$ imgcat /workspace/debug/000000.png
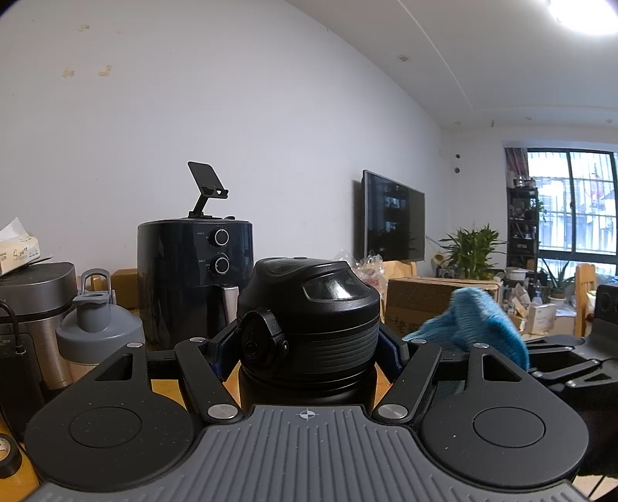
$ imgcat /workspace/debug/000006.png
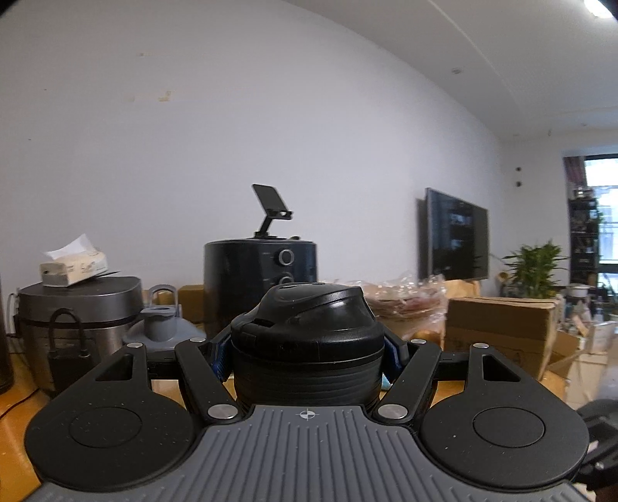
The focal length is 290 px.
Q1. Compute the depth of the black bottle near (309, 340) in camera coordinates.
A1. 3.8 inches

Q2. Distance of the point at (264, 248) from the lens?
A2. 23.2 inches

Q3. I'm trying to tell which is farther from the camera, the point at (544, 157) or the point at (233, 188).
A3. the point at (544, 157)

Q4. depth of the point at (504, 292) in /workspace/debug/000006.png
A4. 91.8 inches

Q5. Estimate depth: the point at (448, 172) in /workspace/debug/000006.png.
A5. 70.9 inches

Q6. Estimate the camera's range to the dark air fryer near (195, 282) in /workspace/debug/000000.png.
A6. 21.1 inches

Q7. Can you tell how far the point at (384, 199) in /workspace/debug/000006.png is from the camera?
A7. 56.0 inches

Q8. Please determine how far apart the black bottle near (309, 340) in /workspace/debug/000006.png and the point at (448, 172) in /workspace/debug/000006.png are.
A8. 81.8 inches

